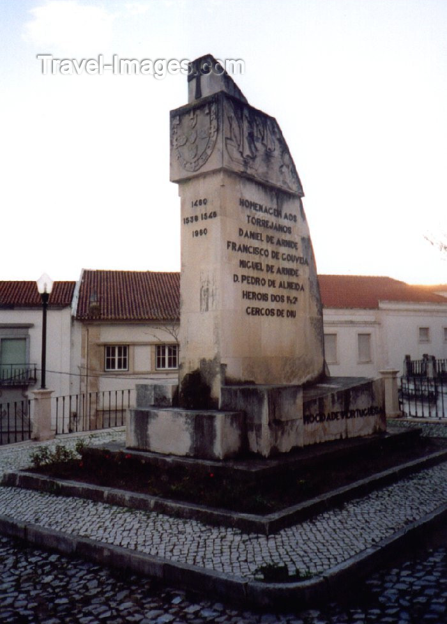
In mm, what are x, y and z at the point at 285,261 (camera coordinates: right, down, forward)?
(895, -733, 7809)

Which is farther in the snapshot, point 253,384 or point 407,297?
point 407,297

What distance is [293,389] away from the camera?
6371 mm

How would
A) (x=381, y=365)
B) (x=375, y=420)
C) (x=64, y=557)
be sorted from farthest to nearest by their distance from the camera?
(x=381, y=365)
(x=375, y=420)
(x=64, y=557)

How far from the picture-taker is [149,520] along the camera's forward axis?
5.13m

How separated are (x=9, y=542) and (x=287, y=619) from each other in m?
2.97

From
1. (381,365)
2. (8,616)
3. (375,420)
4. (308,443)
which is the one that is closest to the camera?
(8,616)

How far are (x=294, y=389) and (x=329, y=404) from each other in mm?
985

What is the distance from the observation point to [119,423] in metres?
28.9

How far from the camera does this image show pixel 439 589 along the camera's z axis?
374 centimetres

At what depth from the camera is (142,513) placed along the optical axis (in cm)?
538

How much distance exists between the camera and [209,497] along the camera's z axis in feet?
17.3

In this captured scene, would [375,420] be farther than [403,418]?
No

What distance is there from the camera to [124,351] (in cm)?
2867

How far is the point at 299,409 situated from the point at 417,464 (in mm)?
1879

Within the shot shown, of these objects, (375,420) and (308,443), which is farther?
(375,420)

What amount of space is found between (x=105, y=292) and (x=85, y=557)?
25892mm

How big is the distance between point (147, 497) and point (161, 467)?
825mm

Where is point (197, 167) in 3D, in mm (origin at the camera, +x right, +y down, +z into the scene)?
(-346, -1928, 7184)

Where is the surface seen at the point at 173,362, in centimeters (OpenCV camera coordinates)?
(-277, 279, 2972)

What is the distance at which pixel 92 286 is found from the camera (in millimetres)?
30000

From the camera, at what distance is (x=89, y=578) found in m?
4.16

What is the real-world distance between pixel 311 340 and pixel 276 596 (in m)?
4.92
